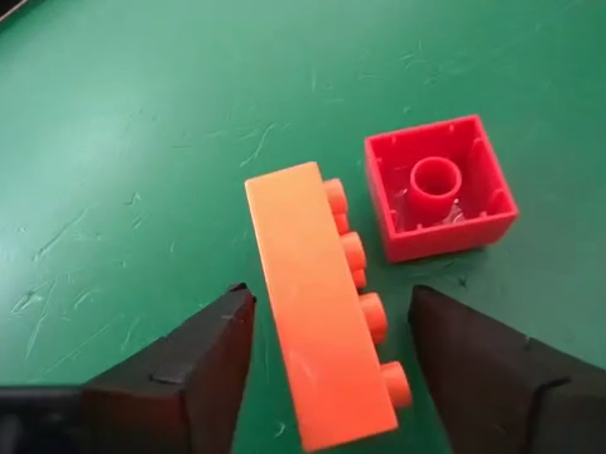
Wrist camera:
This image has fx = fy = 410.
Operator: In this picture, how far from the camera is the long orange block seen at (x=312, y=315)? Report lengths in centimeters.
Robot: 9.9 centimeters
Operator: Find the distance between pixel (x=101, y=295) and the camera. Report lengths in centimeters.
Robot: 14.2 centimeters
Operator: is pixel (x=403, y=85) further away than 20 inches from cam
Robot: No
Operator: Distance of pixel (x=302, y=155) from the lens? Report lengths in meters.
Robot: 0.153 meters
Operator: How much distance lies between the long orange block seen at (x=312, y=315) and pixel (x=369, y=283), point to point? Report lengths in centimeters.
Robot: 3.6 centimeters
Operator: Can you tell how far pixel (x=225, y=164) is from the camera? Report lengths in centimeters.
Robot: 15.7 centimeters
